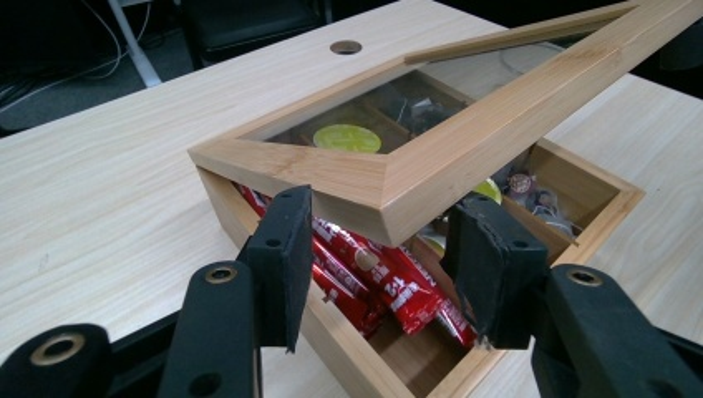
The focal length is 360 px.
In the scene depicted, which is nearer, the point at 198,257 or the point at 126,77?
the point at 198,257

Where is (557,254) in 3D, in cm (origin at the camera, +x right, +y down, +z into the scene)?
(13.1, 3.5, 22.8)

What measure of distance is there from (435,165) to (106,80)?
6.973 ft

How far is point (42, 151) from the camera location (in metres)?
0.394

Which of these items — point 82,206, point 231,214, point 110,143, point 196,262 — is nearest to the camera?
point 231,214

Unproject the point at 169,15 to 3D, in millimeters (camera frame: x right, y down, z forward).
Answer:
(-1067, -1078, 2098)

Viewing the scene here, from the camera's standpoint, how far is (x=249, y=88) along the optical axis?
478 mm

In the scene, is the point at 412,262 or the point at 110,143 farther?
the point at 110,143

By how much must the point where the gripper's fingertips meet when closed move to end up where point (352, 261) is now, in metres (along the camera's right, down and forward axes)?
(-0.009, 0.029, 0.098)

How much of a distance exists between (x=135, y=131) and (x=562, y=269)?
46.5 centimetres

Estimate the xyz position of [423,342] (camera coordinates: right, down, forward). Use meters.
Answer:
(0.049, 0.098, 0.245)

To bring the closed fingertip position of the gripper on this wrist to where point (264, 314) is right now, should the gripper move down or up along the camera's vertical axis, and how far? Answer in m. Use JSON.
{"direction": "down", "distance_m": 0.017}

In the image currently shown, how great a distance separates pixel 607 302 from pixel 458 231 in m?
0.036

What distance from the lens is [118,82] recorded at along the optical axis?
1.727 meters

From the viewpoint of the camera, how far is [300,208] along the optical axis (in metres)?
0.090

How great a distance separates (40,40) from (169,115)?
1.569 meters

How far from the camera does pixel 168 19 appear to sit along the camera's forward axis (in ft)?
6.876

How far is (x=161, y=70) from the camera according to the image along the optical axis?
1.799 metres

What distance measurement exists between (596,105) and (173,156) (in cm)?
50.6

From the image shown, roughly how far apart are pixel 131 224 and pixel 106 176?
3.23 inches

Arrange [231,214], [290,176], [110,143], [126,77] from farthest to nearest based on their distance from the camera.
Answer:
1. [126,77]
2. [110,143]
3. [231,214]
4. [290,176]

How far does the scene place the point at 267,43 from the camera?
1.132 metres

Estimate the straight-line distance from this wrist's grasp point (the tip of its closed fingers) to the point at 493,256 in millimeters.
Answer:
45

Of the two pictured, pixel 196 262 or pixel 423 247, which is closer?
pixel 423 247

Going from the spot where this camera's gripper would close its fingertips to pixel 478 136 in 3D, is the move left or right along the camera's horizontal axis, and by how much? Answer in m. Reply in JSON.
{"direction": "right", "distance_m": 0.027}

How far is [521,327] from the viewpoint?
2.89 inches

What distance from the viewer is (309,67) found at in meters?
0.516
